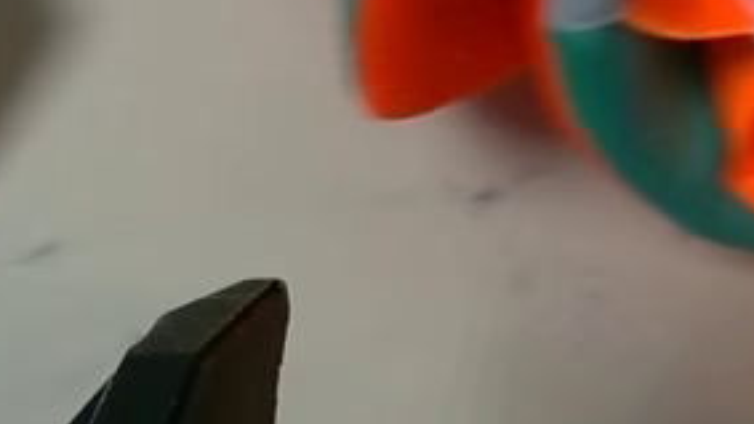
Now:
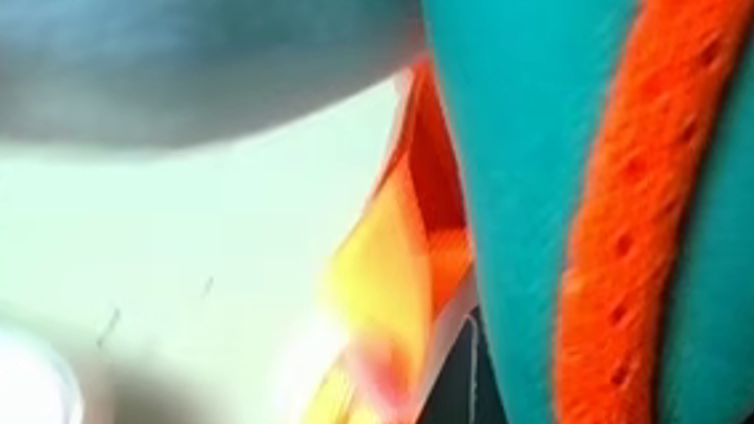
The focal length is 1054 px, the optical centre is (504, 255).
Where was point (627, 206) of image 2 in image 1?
out of view
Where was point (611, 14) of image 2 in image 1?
out of view
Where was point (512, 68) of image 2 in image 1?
out of view
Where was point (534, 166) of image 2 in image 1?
out of view
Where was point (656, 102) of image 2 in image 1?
out of view
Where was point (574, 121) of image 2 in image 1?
out of view
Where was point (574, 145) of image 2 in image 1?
out of view
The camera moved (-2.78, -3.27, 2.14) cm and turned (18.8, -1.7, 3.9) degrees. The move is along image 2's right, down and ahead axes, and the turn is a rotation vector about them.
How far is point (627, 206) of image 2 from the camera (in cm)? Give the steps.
Same point in image 1: out of view, so can't triangulate
Depth by eye: about 6.8 cm
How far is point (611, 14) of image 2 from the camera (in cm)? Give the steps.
Same point in image 1: out of view, so can't triangulate
Depth by eye: about 6.2 cm
